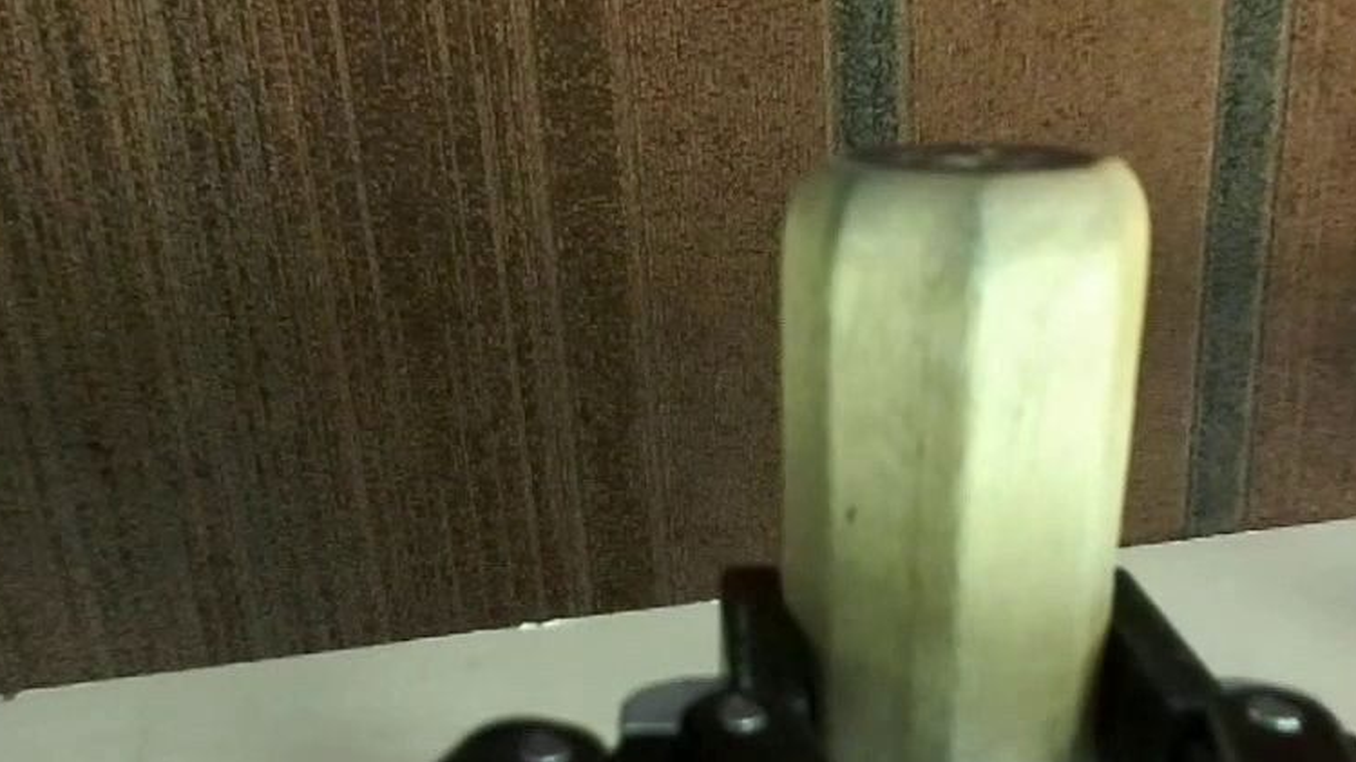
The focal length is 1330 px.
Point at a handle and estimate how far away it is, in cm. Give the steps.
Position in the image: (964, 447)
Opposite edges: (781, 526), (1115, 554)
Apparent size = √((1115 − 781)² + (554 − 526)²) = 335 px
Actual size ≈ 3.5 cm
Depth = focal length × actual size ÷ apparent size = 1330 × 3.5 ÷ 335 = 13.9 cm
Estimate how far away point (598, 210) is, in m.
0.948
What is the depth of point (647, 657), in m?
0.367
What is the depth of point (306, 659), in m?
0.383
